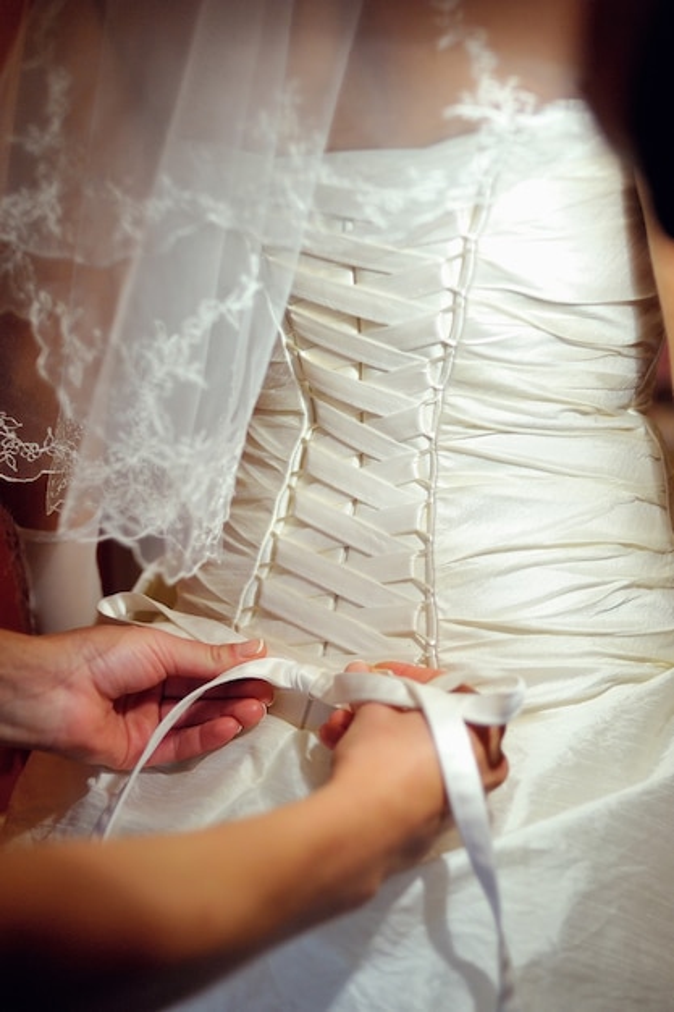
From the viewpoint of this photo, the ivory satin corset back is 0.891 m away.
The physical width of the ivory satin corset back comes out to 0.330 m.
